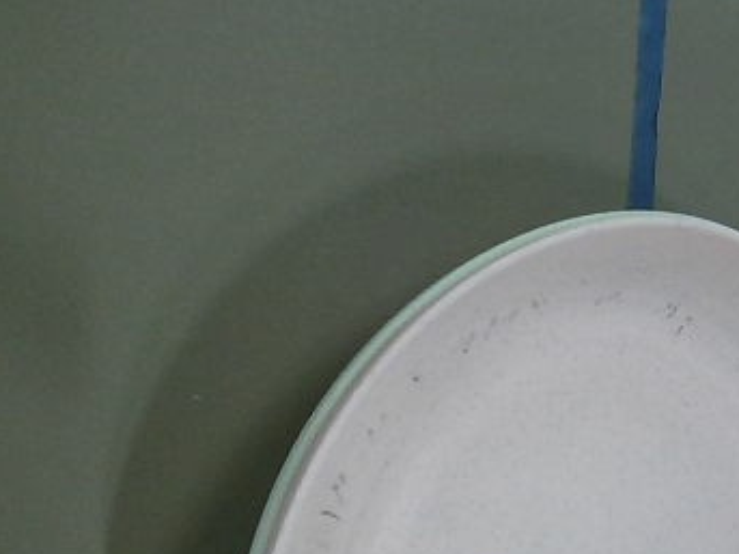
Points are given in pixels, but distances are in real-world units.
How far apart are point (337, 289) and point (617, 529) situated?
0.357 ft

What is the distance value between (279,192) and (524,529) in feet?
0.37

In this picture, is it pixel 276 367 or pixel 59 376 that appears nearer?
pixel 59 376

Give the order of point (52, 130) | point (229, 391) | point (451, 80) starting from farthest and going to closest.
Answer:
point (451, 80), point (229, 391), point (52, 130)

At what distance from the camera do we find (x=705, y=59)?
0.30m

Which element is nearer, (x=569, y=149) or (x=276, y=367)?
(x=276, y=367)

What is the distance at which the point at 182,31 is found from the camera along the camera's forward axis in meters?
0.24

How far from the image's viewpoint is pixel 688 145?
0.30 meters

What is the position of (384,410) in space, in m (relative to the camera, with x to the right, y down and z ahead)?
(0.004, 0.032, 0.241)

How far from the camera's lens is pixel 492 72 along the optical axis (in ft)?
0.90

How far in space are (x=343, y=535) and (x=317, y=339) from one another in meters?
0.05

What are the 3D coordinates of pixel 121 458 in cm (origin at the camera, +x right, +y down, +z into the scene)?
(-5.9, 4.3, 23.8)

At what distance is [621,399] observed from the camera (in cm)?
28.1

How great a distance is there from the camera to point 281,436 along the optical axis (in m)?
0.25

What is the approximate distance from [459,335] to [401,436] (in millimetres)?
29

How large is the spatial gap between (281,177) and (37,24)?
0.07m

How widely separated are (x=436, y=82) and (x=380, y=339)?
74 mm

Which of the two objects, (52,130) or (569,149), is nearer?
(52,130)

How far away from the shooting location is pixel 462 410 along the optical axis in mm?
258

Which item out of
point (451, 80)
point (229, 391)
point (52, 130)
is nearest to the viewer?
point (52, 130)

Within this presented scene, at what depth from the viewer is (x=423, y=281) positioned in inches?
10.55

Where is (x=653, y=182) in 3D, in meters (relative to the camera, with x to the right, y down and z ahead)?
(0.085, -0.028, 0.299)

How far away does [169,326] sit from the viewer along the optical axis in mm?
241
